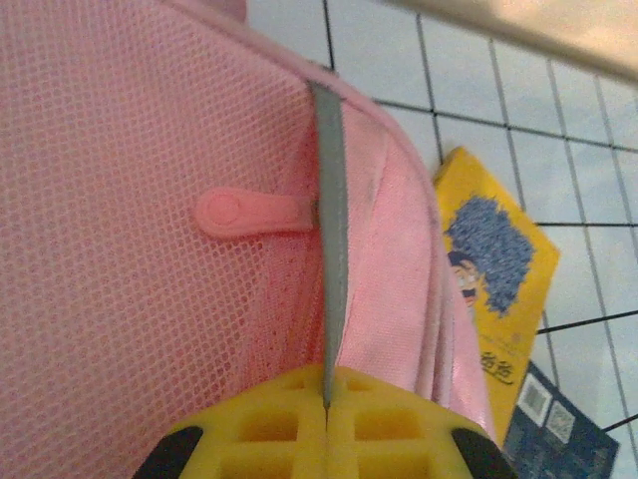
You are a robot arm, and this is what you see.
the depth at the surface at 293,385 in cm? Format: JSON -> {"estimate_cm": 8.1}
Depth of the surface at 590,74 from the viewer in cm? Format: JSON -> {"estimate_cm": 49.7}
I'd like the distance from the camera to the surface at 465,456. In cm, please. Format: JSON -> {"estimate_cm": 5.7}
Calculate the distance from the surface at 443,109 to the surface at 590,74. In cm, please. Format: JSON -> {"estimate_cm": 29.2}
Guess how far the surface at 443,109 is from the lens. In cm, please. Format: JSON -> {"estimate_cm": 35.2}
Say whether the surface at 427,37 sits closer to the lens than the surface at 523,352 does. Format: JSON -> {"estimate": false}
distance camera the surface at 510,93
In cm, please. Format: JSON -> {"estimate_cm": 40.6}
